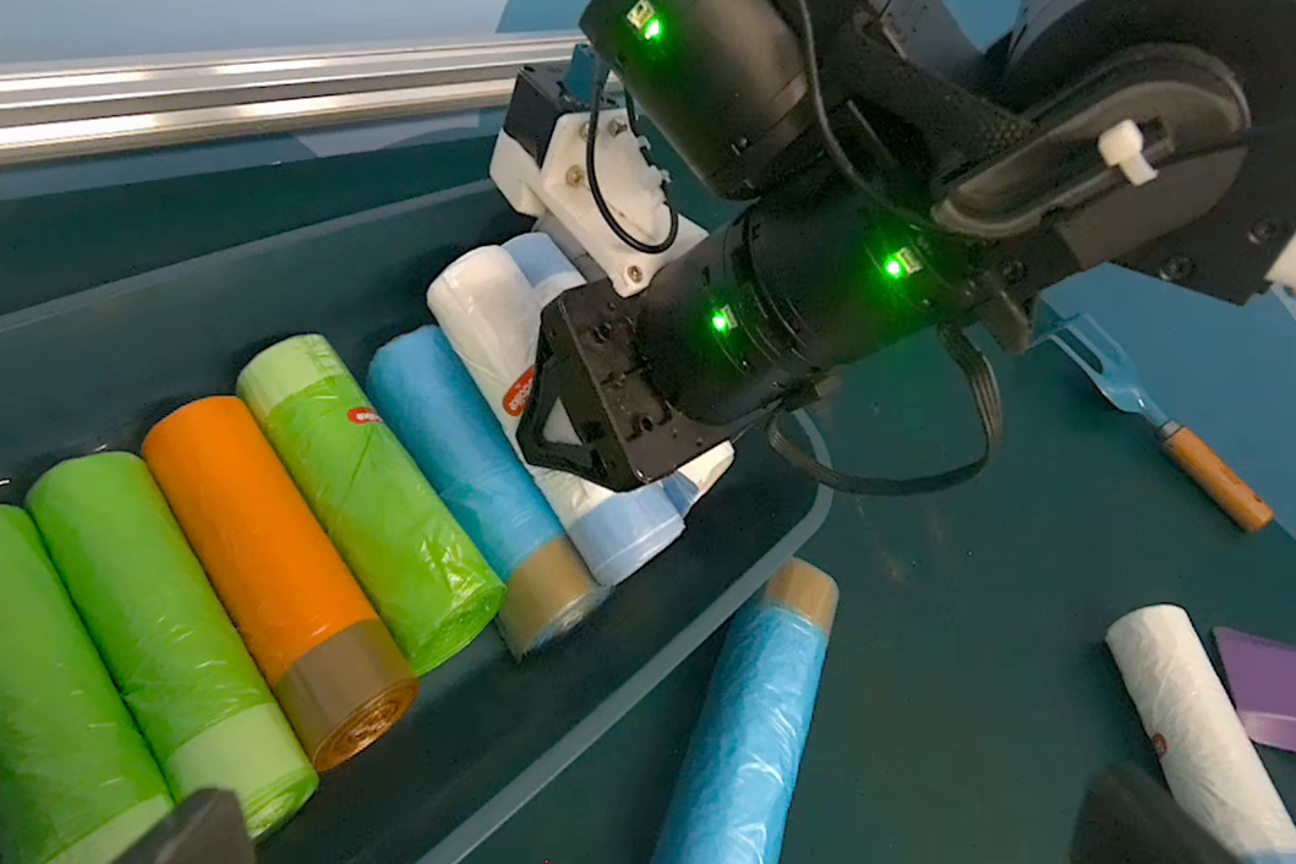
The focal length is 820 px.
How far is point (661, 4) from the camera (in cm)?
19.0
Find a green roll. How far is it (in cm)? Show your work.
Location: (182, 670)
Opposite edges: (67, 460), (269, 828)
Span in pixels = √((269 - 67)² + (828 - 460)²) = 420 px
Real span ≈ 14.7 cm
Depth = focal length × real span / span in pixels = 820 × 14.7 / 420 = 28.7 cm
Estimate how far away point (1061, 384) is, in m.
0.617
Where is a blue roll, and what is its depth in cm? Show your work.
Location: (712, 858)
Opposite edges: (689, 748), (794, 783)
Span in pixels = √((794 - 689)² + (783 - 748)²) = 111 px
Real span ≈ 4.2 cm
Depth = focal length × real span / span in pixels = 820 × 4.2 / 111 = 31.0 cm
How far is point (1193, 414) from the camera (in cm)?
65.6
